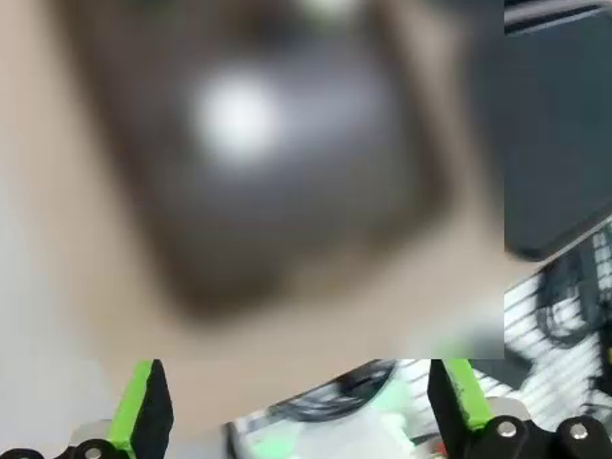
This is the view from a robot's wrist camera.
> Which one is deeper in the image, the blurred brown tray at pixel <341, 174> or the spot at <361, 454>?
spot at <361, 454>
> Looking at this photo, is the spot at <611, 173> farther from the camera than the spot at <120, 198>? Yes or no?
yes
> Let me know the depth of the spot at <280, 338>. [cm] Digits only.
45.1
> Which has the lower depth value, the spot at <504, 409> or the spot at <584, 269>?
spot at <504, 409>
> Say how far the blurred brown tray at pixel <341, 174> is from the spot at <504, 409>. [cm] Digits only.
34.6
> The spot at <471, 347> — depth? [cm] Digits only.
69.1
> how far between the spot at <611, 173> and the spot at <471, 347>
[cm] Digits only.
32.6
